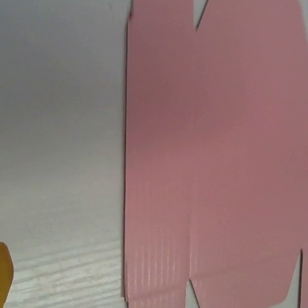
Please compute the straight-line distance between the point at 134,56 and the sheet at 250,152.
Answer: 95 millimetres
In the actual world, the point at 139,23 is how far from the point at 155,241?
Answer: 111 millimetres
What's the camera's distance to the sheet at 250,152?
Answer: 195 millimetres
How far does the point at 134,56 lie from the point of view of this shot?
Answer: 152 millimetres
